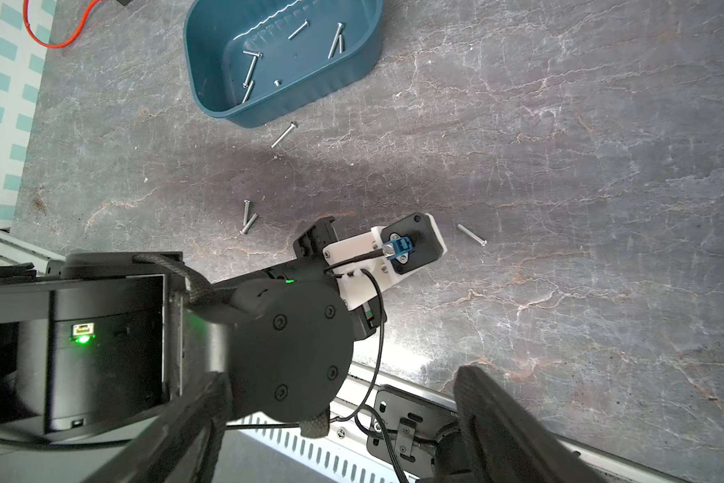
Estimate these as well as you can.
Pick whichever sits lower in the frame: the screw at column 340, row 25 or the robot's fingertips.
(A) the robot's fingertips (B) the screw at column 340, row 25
(A)

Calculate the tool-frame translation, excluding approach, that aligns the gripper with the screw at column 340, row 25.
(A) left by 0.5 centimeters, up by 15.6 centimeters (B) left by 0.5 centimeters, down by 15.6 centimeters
(A)

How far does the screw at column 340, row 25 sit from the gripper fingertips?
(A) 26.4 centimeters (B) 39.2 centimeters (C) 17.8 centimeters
(B)

